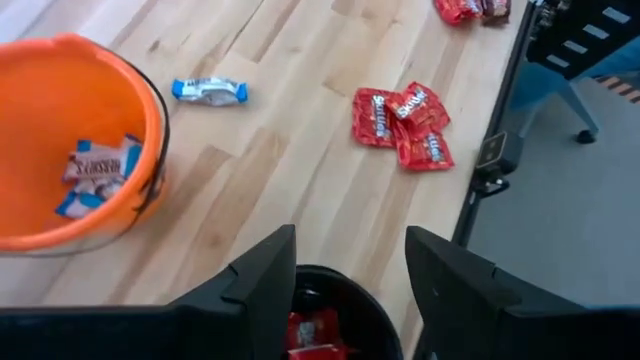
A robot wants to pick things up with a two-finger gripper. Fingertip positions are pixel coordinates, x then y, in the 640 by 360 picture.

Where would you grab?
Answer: [[206, 111], [212, 75]]

